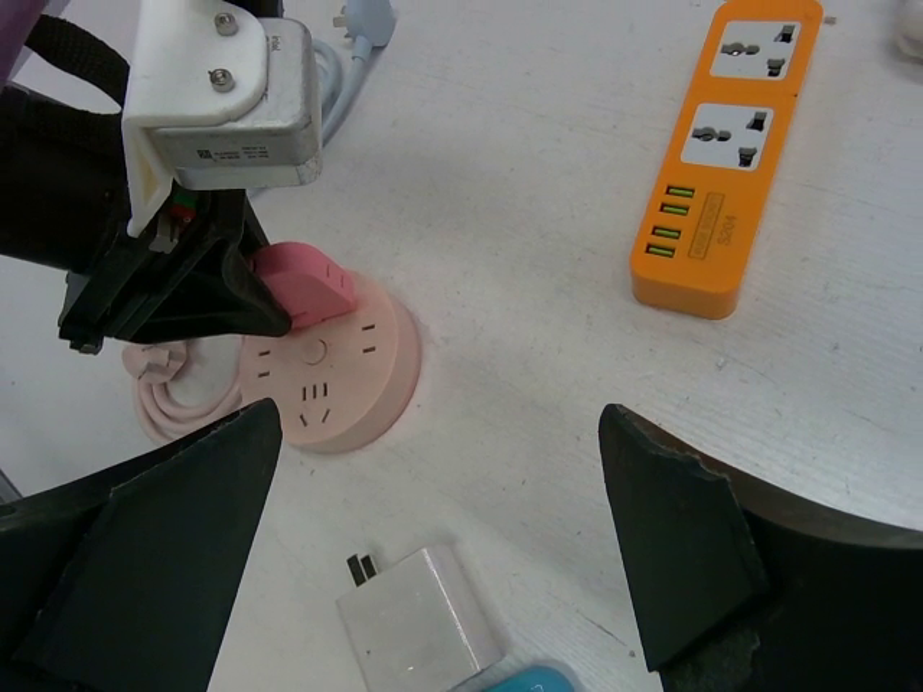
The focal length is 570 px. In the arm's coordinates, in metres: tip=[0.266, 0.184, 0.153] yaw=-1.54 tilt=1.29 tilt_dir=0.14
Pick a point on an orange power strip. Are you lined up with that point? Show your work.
Orange power strip: pixel (700, 224)
Spot straight below the gripper: (547, 491)
Gap right in the picture: about 0.082 m
Gap up in the picture: about 0.109 m
Picture right, in the arm's axes = (cos(yaw), sin(yaw)) = (cos(-1.54), sin(-1.54)) = (0.031, -1.000)
Picture up, in the arm's axes = (-sin(yaw), cos(yaw)) = (1.000, 0.031)
Move = gap right * picture right + gap up * picture up = 0.082 * (0.031, -1.000) + 0.109 * (1.000, 0.031) = (0.112, -0.079) m
New position = tip + move = (0.266, 0.184) + (0.112, -0.079) = (0.378, 0.105) m
Distance to move = sqrt(0.112^2 + (-0.079)^2) = 0.137 m
Lined up (within 0.02 m)? 0.137 >= 0.02, so no
